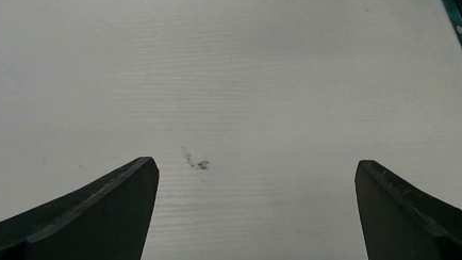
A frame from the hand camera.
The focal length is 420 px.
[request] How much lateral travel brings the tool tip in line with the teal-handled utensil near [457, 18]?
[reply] Just about 0.133 meters right.
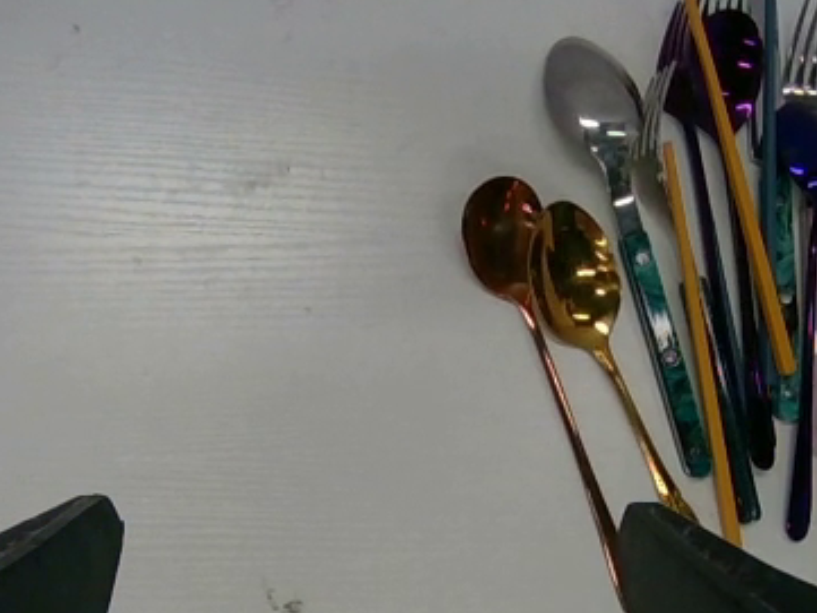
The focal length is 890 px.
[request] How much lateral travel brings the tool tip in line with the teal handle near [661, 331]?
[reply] Just about 0.122 meters right.
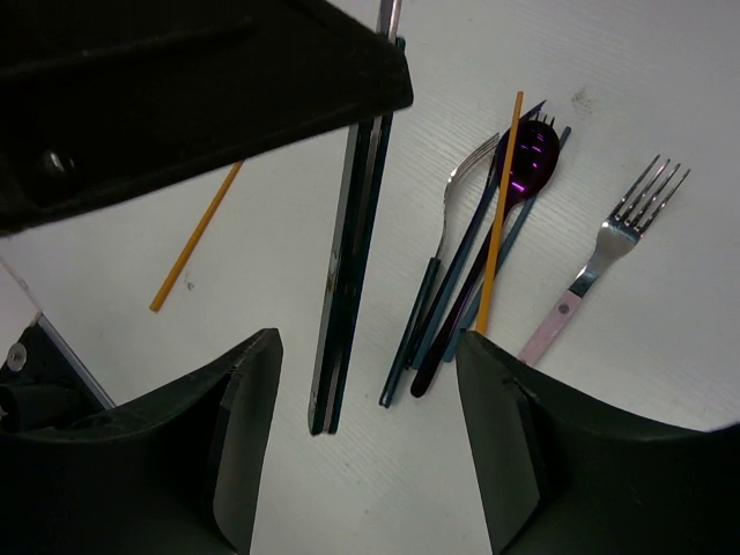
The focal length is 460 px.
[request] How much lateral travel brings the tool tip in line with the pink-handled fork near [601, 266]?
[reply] Just about 0.154 meters right.
